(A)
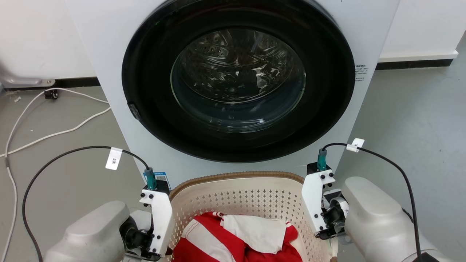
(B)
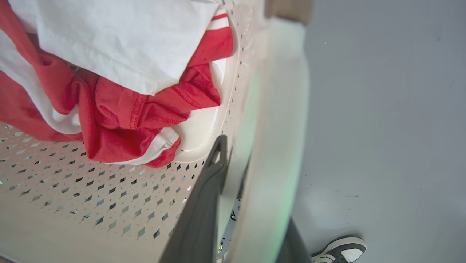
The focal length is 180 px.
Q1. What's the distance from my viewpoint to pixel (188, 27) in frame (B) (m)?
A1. roughly 0.150 metres

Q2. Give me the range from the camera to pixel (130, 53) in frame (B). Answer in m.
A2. roughly 0.144 metres

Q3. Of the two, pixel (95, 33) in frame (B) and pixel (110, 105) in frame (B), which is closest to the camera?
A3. pixel (95, 33) in frame (B)

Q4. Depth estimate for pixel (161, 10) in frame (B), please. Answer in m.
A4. roughly 0.142 metres

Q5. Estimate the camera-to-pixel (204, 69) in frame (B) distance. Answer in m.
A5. roughly 0.179 metres

